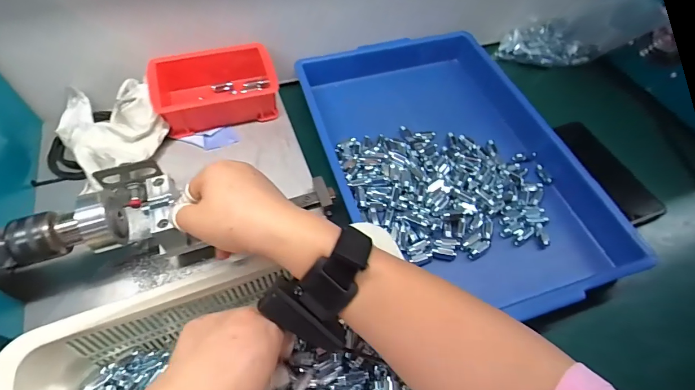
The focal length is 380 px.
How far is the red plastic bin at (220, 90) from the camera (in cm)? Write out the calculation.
Edges: (151, 102), (277, 77)
Physical size ~ 17.0 cm
Apparent size = sqrt((277 - 151)**2 + (102 - 77)**2) = 128 px
Depth = focal length * physical size / apparent size = 380 * 17.0 / 128 = 50.5 cm
